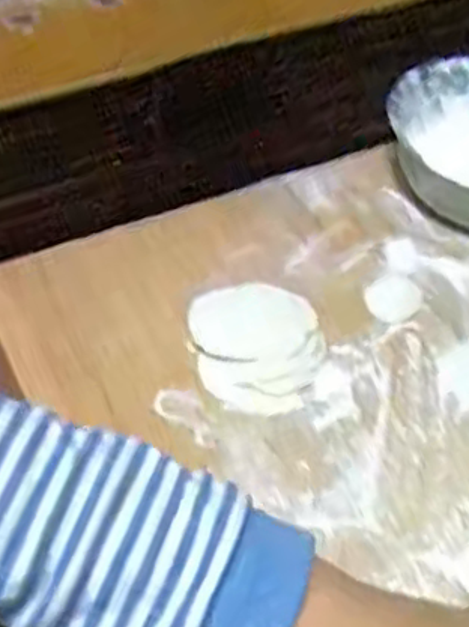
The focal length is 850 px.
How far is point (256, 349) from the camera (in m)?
0.509
